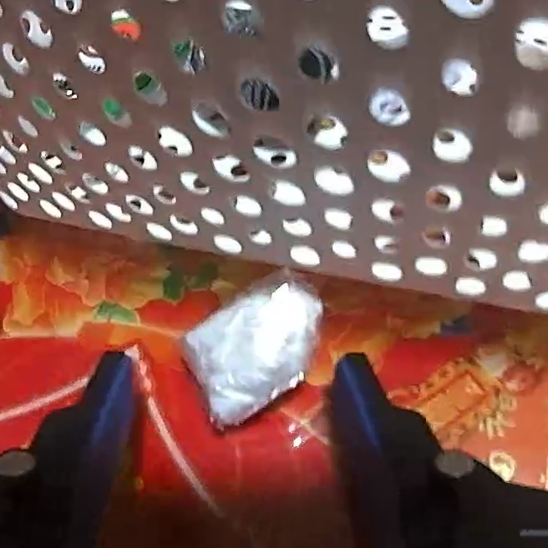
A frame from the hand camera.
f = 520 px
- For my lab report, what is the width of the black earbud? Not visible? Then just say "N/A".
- N/A
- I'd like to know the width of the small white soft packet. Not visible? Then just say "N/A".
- From the image, the width of the small white soft packet is estimated at 3.7cm.
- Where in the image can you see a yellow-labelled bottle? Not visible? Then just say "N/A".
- N/A
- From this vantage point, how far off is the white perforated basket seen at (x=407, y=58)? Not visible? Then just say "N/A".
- From where the picture was taken, the white perforated basket seen at (x=407, y=58) is about 7.4cm away.
